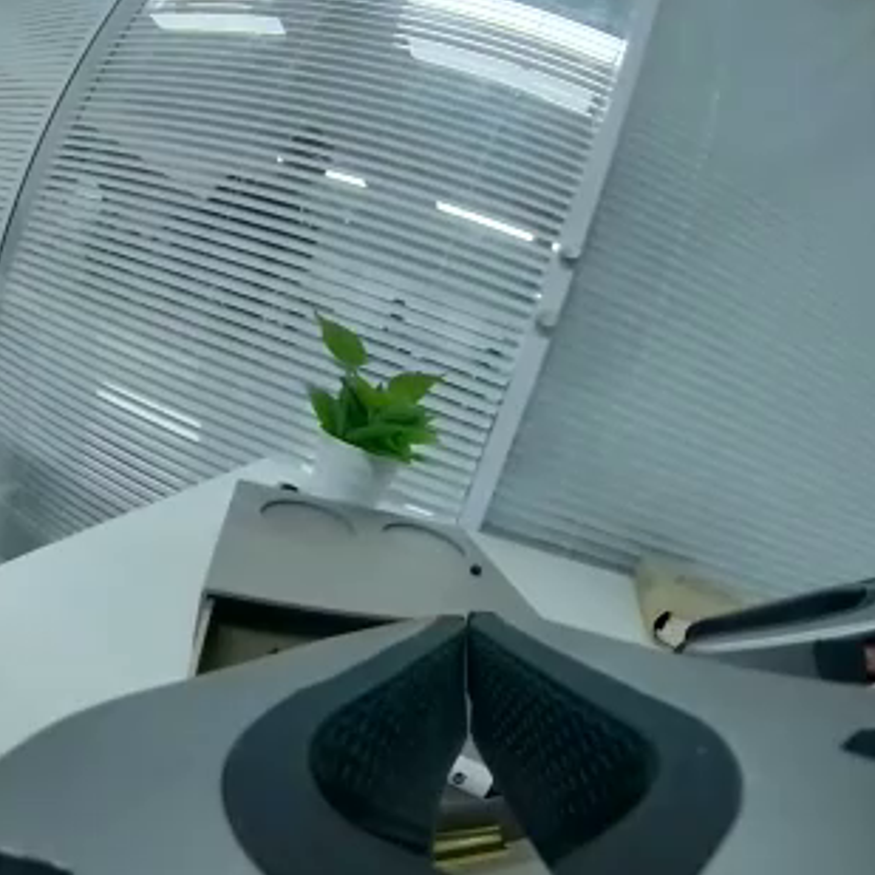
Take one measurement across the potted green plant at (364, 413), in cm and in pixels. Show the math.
True size ≈ 14.0 cm
Opposite edges: (313, 407), (431, 421)
Apparent size = √((431 − 313)² + (421 − 407)²) = 119 px
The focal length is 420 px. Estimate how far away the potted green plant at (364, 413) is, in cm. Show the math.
Distance from the camera = focal length × true size / apparent size = 420 × 14.0 / 119 = 49.4 cm
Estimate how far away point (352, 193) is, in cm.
60.0
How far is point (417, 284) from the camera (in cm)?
61.3
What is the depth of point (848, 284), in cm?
61.6
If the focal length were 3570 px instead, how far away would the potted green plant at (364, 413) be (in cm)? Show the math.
Distance from the camera = focal length × true size / apparent size = 3570 × 14.0 / 119 = 420.0 cm
